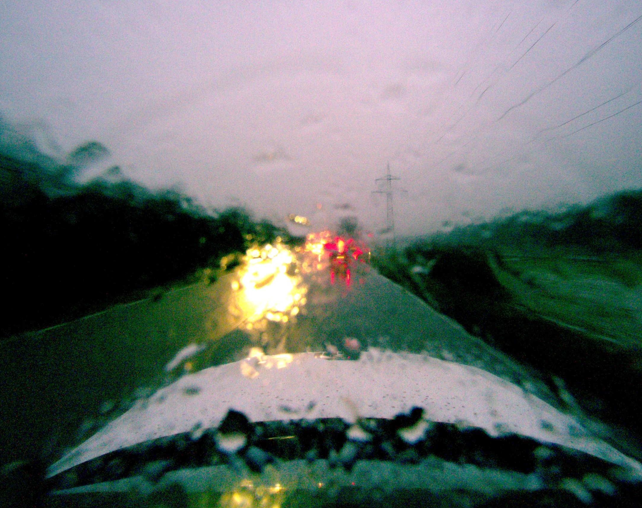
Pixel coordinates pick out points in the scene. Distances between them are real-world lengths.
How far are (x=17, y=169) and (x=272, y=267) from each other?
35.3ft

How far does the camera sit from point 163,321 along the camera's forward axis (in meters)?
6.32

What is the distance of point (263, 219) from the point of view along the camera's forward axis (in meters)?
50.1

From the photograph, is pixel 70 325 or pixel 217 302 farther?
pixel 217 302

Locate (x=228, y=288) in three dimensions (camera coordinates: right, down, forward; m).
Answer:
(-3.30, 1.19, 10.60)

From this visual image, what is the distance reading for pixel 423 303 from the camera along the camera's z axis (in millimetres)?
7161

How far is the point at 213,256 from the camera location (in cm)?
2320

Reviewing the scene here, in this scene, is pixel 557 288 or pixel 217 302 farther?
pixel 557 288

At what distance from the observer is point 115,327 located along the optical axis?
5.87 m

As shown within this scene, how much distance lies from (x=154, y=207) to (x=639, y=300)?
35.0 metres

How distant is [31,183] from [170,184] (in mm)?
9219

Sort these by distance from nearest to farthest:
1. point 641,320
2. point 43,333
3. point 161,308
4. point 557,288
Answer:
point 43,333
point 161,308
point 641,320
point 557,288

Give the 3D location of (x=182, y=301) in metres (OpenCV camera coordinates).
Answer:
(-3.84, 1.29, 8.27)

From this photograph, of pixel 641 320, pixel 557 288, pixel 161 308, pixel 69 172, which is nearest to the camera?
pixel 161 308

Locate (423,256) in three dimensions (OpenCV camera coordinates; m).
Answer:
(6.45, 0.16, 17.88)

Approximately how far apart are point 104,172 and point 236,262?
15.6 metres

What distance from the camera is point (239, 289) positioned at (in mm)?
10132

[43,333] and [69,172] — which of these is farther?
[69,172]

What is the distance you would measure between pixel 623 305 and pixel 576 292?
475 centimetres

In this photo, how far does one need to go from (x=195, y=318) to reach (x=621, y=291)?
3383 cm

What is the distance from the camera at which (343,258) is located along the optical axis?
20545mm

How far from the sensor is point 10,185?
10615 millimetres

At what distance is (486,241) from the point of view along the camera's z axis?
1272 centimetres
